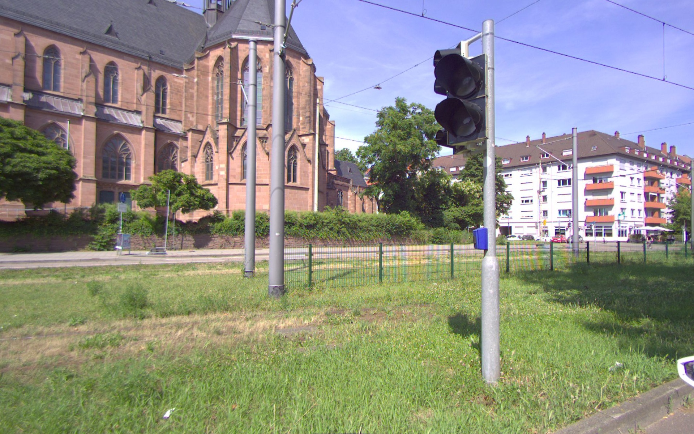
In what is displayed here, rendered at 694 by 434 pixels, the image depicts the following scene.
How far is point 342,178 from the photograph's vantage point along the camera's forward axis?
58892 millimetres

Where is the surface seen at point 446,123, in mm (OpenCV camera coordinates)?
(907, -861, 3331)

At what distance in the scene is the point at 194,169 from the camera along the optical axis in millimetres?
37176

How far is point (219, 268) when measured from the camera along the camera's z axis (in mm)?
14177

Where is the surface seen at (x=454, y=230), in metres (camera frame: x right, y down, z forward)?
(13.22, 1.27, 44.99)

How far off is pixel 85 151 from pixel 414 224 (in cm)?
3336

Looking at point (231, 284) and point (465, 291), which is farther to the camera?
point (231, 284)

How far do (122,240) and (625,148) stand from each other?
84.1m

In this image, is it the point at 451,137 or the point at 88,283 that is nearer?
the point at 451,137

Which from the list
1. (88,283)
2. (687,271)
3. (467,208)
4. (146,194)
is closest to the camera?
(88,283)

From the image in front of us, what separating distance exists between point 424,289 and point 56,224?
2498 centimetres

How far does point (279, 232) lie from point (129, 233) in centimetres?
2159

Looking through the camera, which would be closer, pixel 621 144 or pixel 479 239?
pixel 479 239

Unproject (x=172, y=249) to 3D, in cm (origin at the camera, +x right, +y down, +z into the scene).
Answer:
(-1263, 200, 2536)

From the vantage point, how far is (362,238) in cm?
3476

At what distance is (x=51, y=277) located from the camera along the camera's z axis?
11435 mm

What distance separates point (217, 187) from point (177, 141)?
9.72 meters

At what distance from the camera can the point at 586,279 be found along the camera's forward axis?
10.4 meters

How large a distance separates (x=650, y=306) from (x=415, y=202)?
157 feet

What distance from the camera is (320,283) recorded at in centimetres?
981

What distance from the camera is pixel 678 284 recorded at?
939 centimetres

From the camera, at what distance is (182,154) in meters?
40.1

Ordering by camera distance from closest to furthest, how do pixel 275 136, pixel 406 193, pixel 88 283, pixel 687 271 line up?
pixel 275 136, pixel 88 283, pixel 687 271, pixel 406 193
